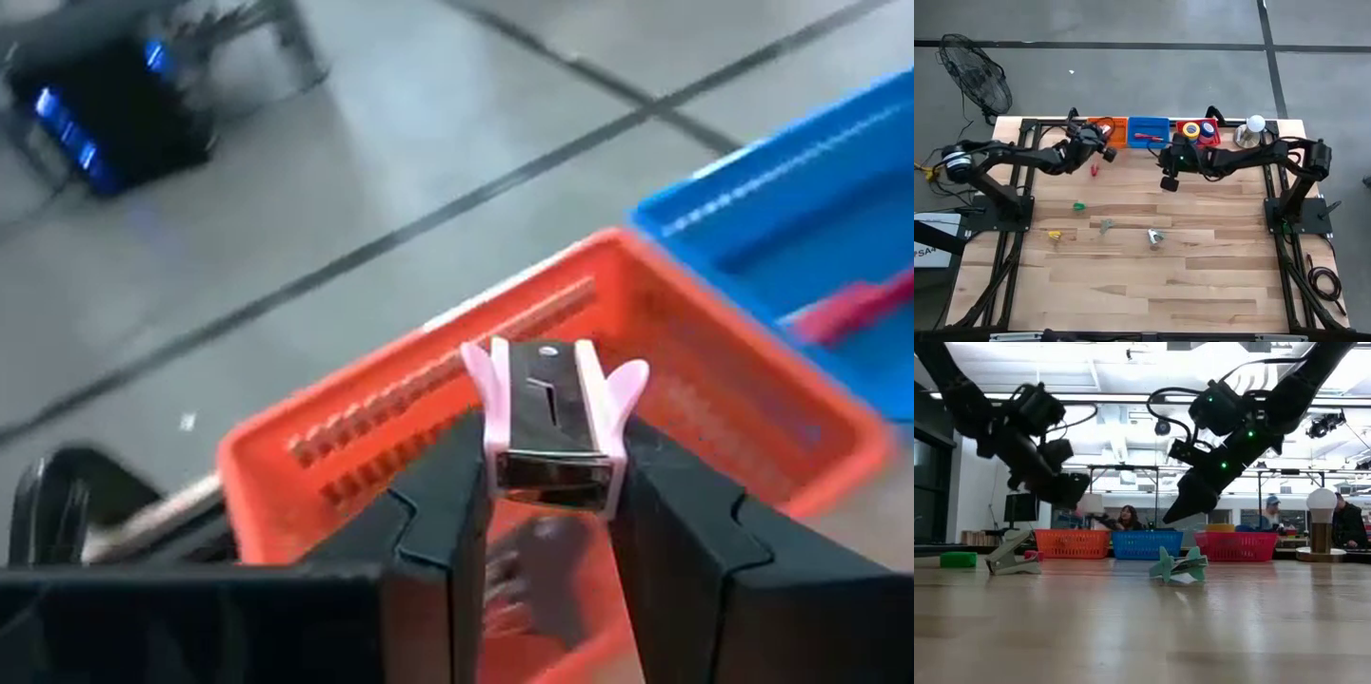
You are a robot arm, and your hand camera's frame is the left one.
Distance of the spot at pixel [558, 187] from the lens?
(A) 0.95 m
(B) 1.81 m
Answer: (B)
Check the photo: how much farther is the spot at pixel [905, 471] than the small pink staple remover near [547, 418]?
(A) 0.15 m
(B) 0.24 m
(C) 0.09 m
(D) 0.06 m
Answer: (C)
Estimate how far from the lens the spot at pixel [197, 302] is.
(A) 1.86 m
(B) 0.95 m
Answer: (A)
For the spot at pixel [385, 69] and the spot at pixel [511, 86], how much farther from the camera is the first?
(A) 0.36 m
(B) 0.69 m
(C) 0.19 m
Answer: (A)
Which is further into the scene, the spot at pixel [844, 90] or the orange basket near [712, 398]?
(A) the spot at pixel [844, 90]
(B) the orange basket near [712, 398]
Answer: (A)
What's the z-distance of the spot at pixel [493, 259] from the camera?
(A) 4.80 m
(B) 1.66 m
(C) 0.97 m
(D) 2.82 m
Answer: (B)
distance from the spot at pixel [385, 69] to the orange basket near [712, 398]?
(A) 2.76 m
(B) 1.47 m
(C) 5.15 m
Answer: (A)
